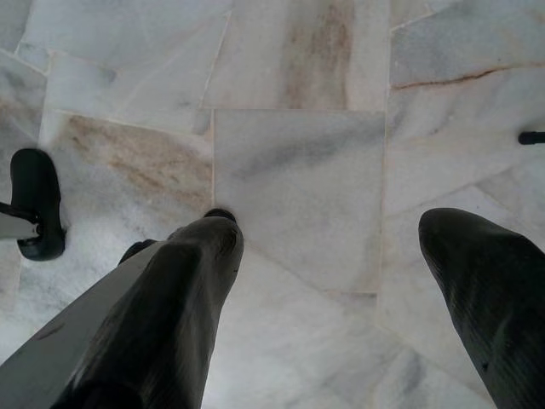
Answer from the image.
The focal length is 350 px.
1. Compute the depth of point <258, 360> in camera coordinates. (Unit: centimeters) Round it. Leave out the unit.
66
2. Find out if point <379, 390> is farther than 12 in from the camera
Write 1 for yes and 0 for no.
1
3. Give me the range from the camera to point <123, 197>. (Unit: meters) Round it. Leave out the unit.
0.62
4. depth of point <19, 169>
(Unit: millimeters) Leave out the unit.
585
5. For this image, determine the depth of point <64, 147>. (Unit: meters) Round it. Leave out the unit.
0.60
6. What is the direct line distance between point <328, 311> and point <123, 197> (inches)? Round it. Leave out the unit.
17
